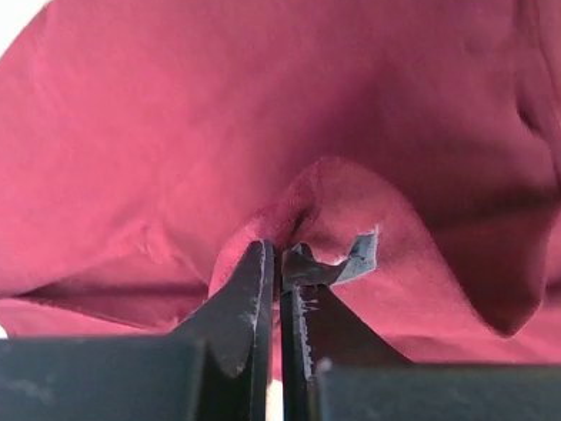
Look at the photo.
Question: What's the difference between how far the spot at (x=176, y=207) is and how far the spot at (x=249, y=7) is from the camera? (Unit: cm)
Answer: Approx. 9.7 cm

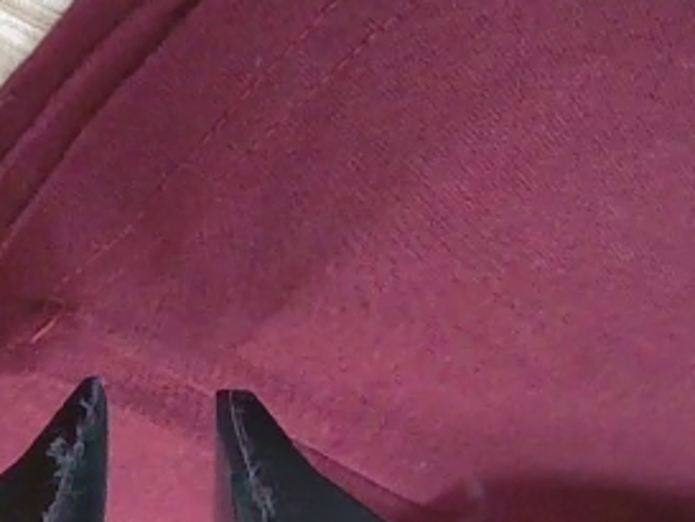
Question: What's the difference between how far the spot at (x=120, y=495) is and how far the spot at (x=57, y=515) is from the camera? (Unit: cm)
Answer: Approx. 9.6 cm

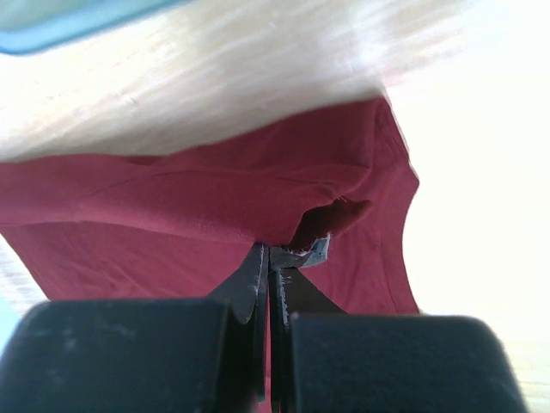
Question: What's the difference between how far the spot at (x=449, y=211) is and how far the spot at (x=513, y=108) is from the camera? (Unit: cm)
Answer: Approx. 4.7 cm

